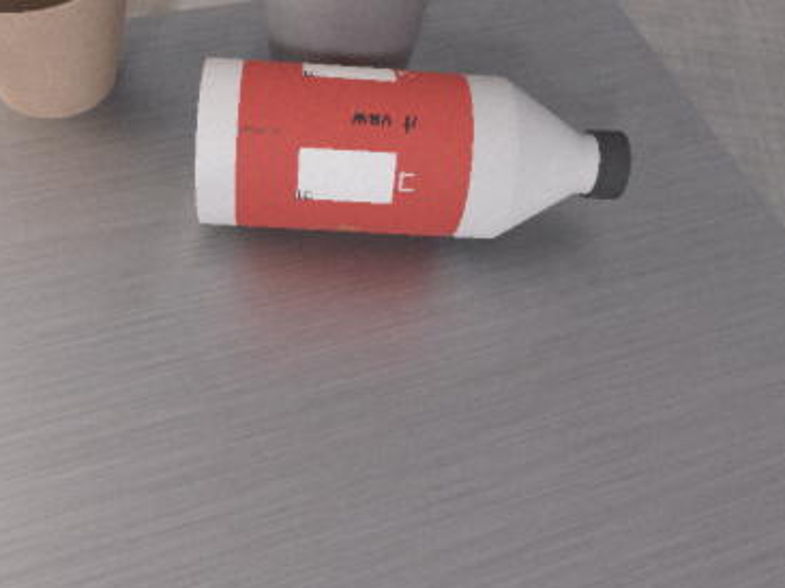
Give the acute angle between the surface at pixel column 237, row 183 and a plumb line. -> 23°
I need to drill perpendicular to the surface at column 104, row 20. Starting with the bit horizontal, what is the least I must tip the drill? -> 10°
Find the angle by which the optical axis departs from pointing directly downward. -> 31°
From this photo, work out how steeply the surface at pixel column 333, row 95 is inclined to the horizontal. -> 3°
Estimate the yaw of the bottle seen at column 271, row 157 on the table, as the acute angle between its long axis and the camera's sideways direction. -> 2°
